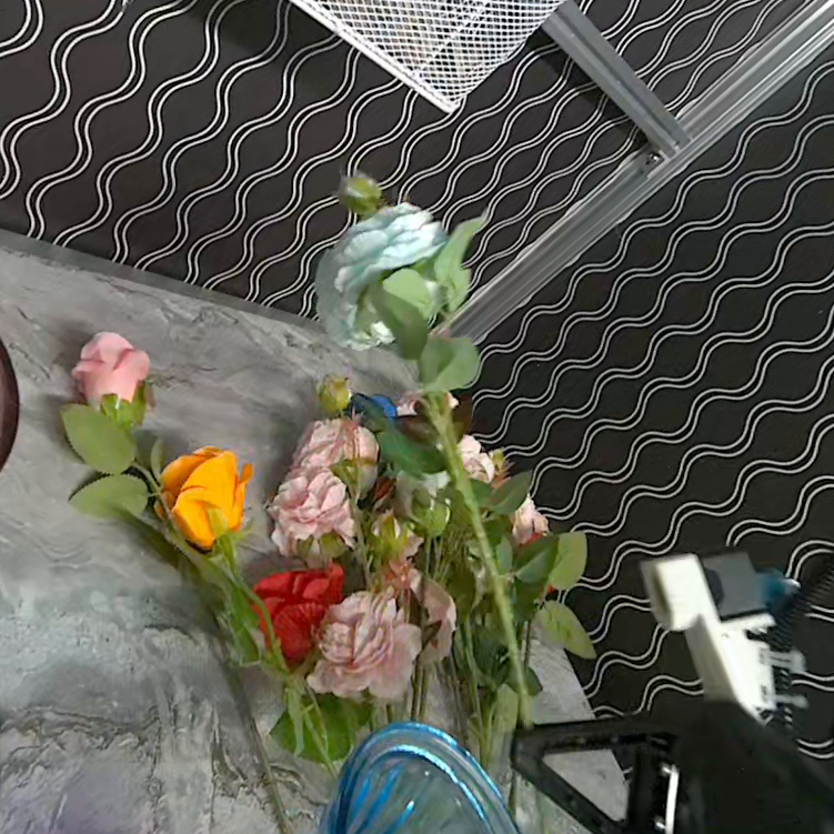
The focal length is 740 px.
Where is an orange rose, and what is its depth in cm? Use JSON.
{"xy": [206, 478], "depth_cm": 51.9}
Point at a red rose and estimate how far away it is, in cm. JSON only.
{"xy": [302, 593], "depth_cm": 52.8}
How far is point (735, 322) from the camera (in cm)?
81.4
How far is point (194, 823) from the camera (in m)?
0.418
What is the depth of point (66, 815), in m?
0.376
